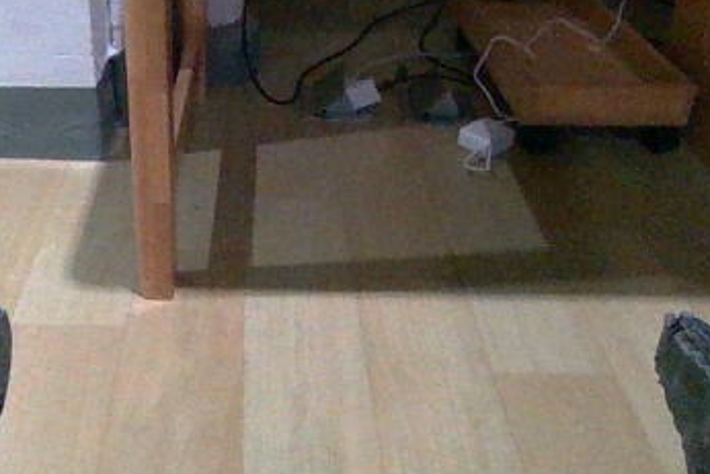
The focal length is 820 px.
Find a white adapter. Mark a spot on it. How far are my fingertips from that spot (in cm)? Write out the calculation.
Where the fingertips would meet: at (331, 338), depth ≈ 10.2 cm
White adapter: at (487, 138), depth ≈ 112.8 cm
Ahead = object depth - fingertip depth = 112.8 - 10.2 = 102.6 cm
Right of the fingertips ≈ 30.4 cm
Down from the fingertips ≈ -5.9 cm
Distance = sqrt(ahead^2 + right^2 + down^2) = sqrt(102.6^2 + 30.4^2 + (-5.9)^2) = 107.2 cm
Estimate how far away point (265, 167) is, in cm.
109.8
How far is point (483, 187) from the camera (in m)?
1.070
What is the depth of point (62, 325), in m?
0.836
